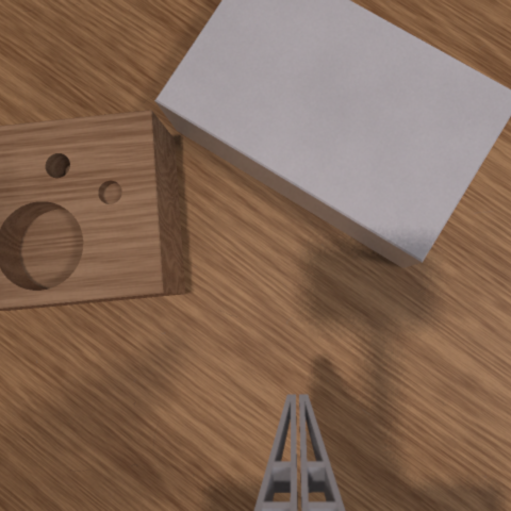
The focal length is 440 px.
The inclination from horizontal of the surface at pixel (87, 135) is 0°.
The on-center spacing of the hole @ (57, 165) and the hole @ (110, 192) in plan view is 0.028 m.
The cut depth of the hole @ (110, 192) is 0.005 m.
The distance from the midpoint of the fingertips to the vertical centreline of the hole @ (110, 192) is 0.116 m.
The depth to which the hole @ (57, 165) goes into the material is 0.015 m.
